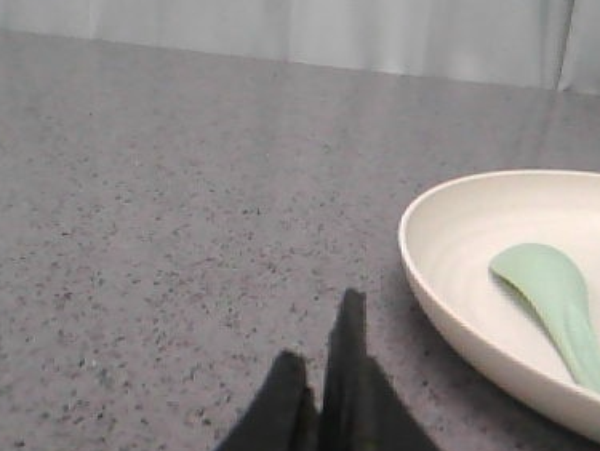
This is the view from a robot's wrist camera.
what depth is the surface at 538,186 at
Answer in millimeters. The distance from the camera to the surface at 538,186 is 407 millimeters.
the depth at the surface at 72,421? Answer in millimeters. The distance between the lens and the surface at 72,421 is 242 millimeters.
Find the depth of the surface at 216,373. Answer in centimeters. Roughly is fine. Looking through the camera, the surface at 216,373 is about 27 centimeters away.
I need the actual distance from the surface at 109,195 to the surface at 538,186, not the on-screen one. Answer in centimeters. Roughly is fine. The Euclidean distance from the surface at 109,195 to the surface at 538,186 measures 22 centimeters.
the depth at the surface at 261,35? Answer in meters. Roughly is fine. The distance between the lens and the surface at 261,35 is 0.74 meters.
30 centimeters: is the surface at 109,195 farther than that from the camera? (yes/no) Yes.
